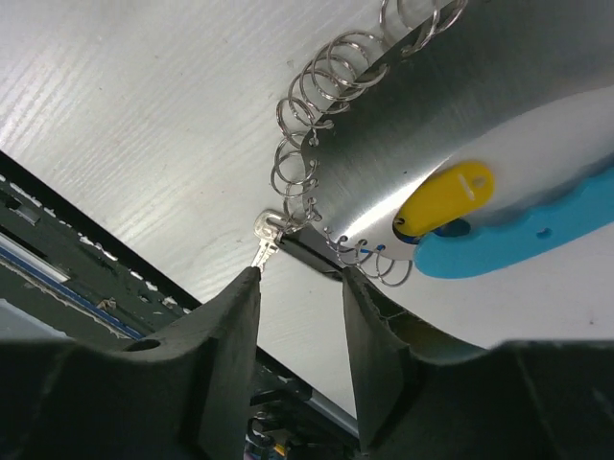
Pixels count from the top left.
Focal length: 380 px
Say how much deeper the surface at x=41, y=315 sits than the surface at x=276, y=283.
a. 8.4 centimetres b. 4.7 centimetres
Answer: b
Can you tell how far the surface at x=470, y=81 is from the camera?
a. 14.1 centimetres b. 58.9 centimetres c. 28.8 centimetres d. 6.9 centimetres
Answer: a
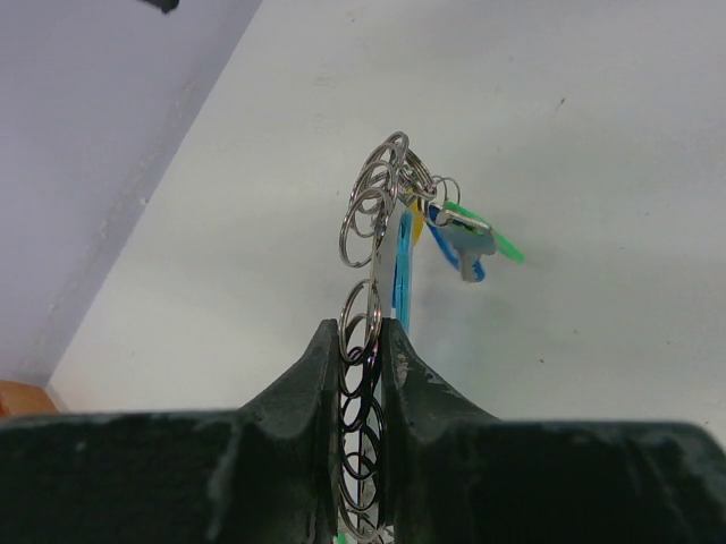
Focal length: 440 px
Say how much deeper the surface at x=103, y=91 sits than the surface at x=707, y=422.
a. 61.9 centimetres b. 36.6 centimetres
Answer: b
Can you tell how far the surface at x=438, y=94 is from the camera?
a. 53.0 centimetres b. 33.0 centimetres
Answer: b
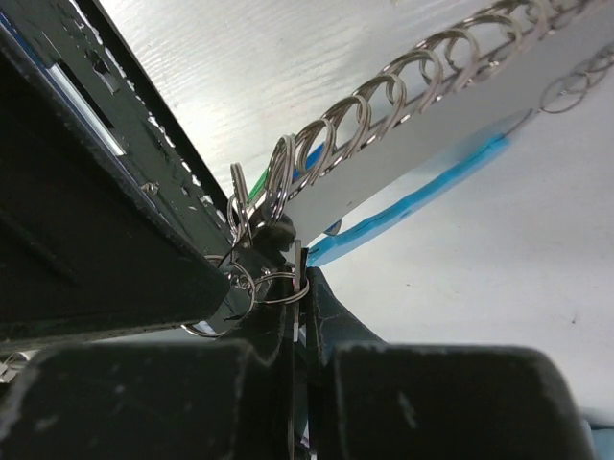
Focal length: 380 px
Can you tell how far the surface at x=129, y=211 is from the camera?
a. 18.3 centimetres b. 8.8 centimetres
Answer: b
